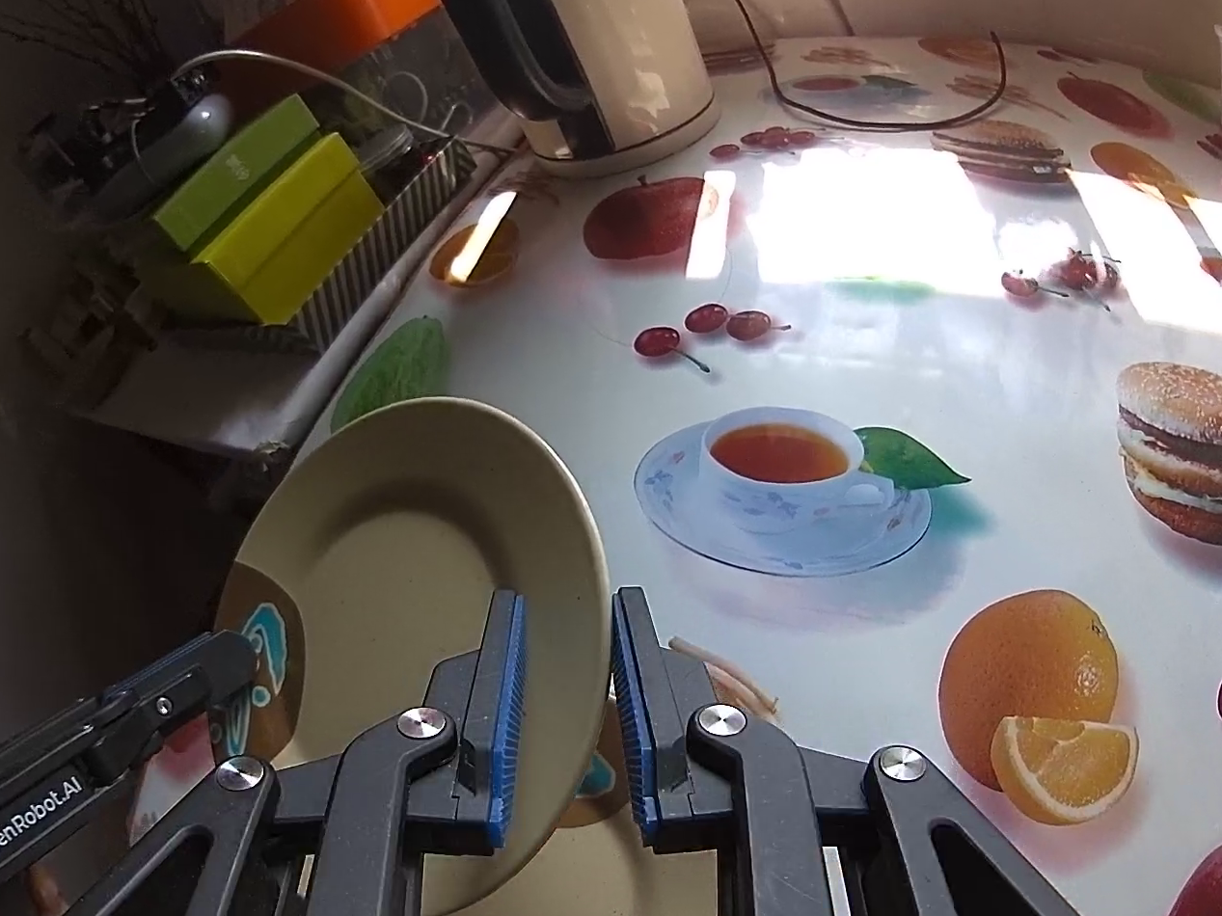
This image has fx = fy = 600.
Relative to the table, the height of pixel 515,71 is 4in.
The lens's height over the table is 7in.
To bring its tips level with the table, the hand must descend 3in.
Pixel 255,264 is 3in above the table.
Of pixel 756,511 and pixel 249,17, pixel 249,17 is higher.
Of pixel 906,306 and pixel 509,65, pixel 509,65 is higher.
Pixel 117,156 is 8in above the table.
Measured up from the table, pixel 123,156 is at 8in.
